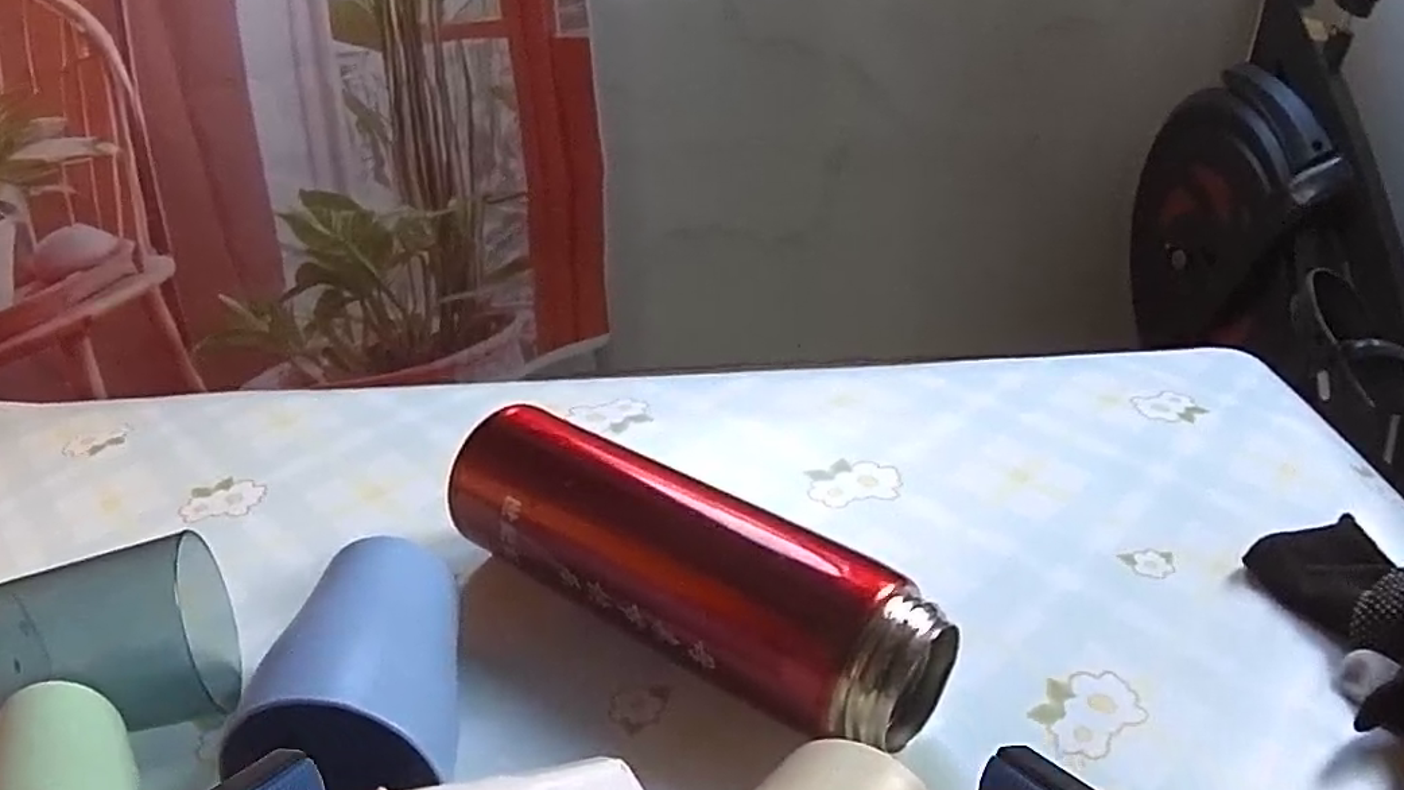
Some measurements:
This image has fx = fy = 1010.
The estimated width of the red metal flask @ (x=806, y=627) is 5.4 cm.
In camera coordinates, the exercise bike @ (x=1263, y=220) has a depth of 91.4 cm.
